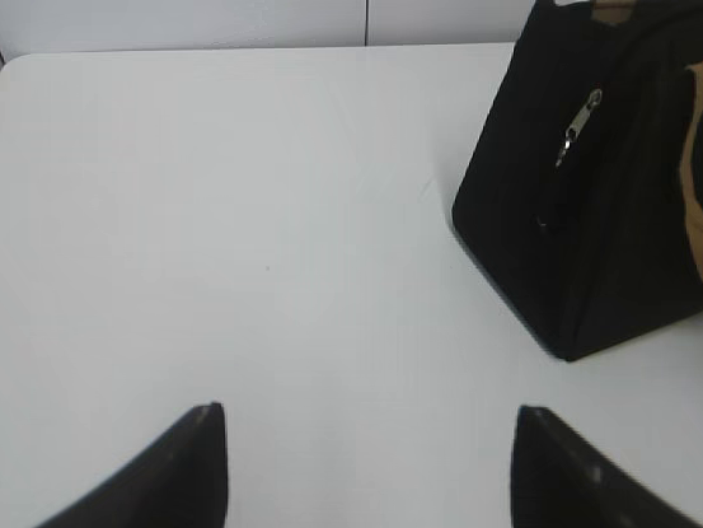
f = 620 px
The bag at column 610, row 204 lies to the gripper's right.
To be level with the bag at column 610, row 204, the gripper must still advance 229 mm.
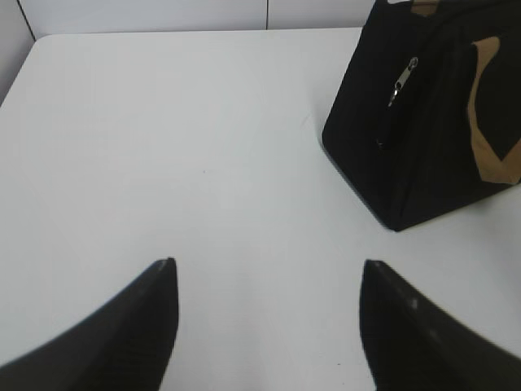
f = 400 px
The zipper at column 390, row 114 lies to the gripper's right.
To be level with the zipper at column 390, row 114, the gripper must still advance 255 mm.
